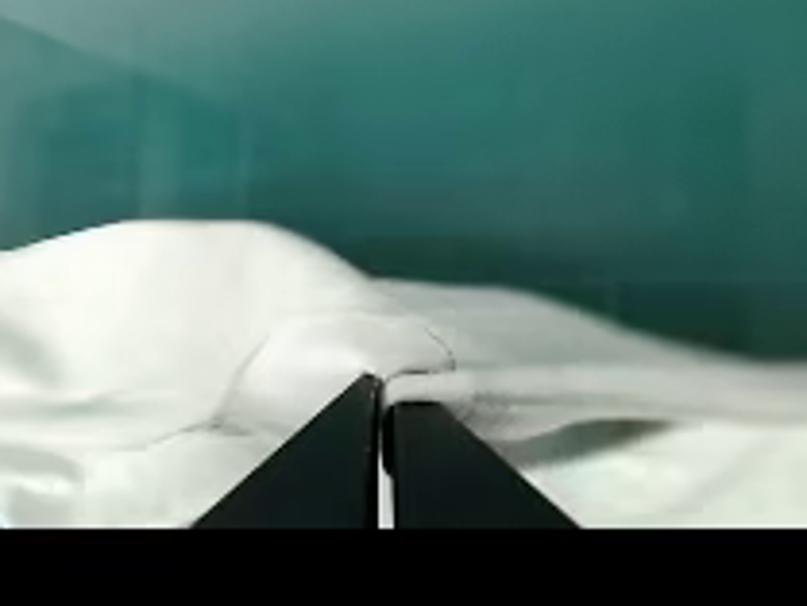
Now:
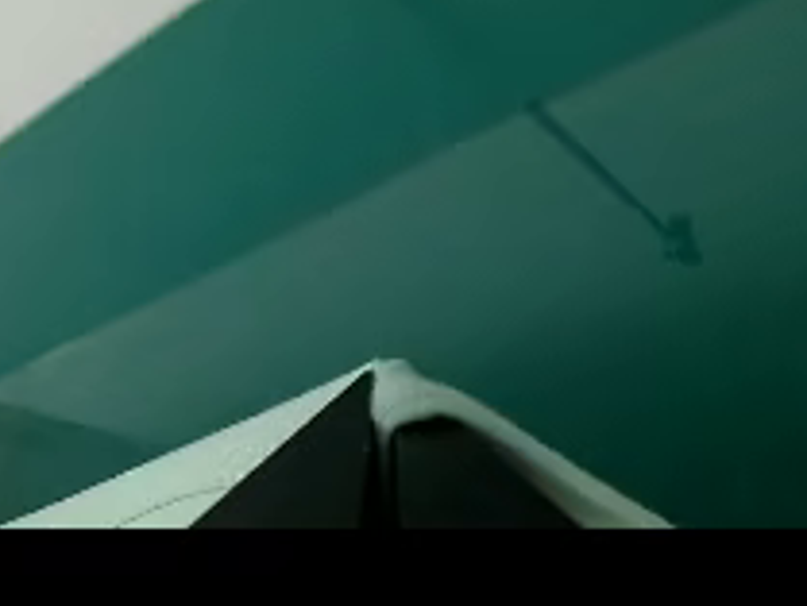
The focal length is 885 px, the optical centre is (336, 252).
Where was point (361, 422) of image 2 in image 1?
on the gripper
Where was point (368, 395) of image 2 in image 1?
on the gripper
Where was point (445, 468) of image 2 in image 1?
on the gripper
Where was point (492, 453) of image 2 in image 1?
on the gripper
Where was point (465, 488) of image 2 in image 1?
on the gripper
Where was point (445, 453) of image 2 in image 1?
on the gripper
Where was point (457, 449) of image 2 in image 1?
on the gripper
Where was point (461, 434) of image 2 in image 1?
on the gripper
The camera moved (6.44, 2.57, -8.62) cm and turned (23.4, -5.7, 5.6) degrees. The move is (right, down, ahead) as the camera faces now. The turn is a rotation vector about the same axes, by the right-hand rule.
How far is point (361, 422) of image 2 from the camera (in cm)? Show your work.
Match in image 1: it moves with the camera, so can't triangulate
Estimated depth ≈ 13.9 cm
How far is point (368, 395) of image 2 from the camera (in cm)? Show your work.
Match in image 1: it moves with the camera, so can't triangulate
Estimated depth ≈ 15.1 cm
